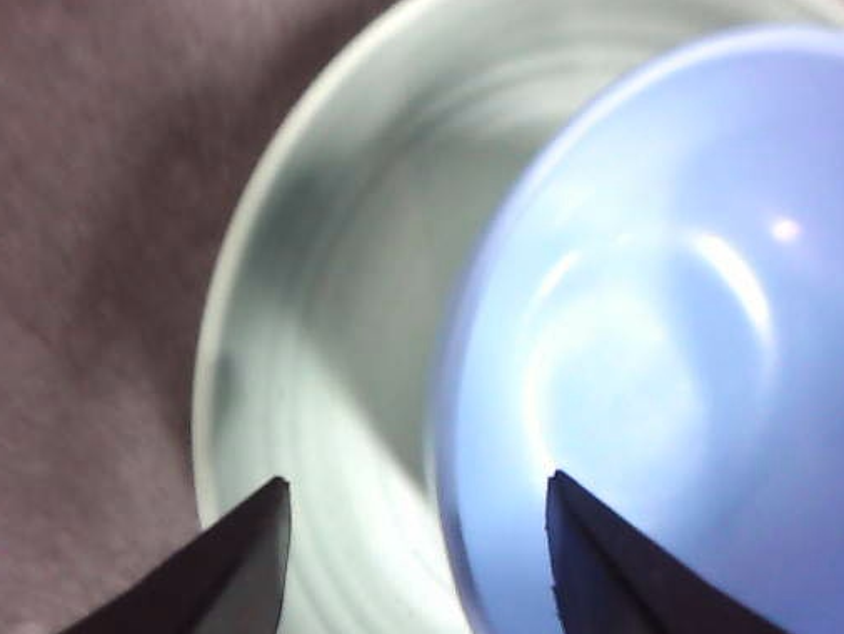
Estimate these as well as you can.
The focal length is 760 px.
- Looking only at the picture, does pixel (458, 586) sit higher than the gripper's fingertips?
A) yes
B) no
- B
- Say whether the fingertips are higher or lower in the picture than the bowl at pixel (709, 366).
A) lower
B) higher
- A
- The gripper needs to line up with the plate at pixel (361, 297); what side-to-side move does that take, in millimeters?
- left by 14 millimeters
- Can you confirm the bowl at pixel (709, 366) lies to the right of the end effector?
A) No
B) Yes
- B
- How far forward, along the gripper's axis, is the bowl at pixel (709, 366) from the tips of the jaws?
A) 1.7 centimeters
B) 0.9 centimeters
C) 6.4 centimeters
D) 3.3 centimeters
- C
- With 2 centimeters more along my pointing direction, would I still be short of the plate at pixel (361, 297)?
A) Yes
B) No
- A
